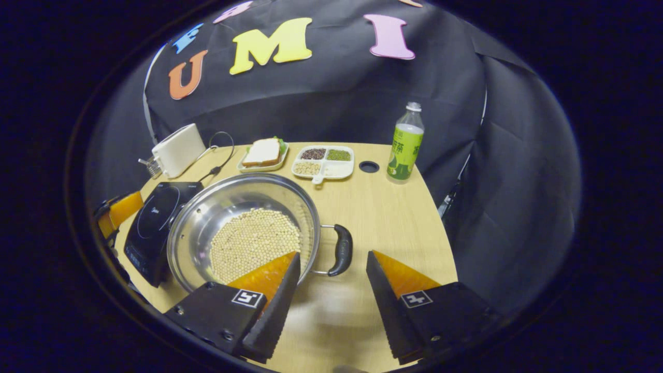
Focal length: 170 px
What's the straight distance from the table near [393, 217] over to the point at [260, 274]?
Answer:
Approx. 26.6 cm.
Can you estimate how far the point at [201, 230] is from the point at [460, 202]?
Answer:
Approx. 104.2 cm.
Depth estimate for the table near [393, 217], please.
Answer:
Approx. 30.2 cm.
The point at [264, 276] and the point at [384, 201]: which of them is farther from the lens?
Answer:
The point at [384, 201].
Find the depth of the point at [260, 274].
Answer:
Approx. 9.6 cm.
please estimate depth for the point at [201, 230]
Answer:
Approx. 24.6 cm.
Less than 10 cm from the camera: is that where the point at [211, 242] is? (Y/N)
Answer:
N.
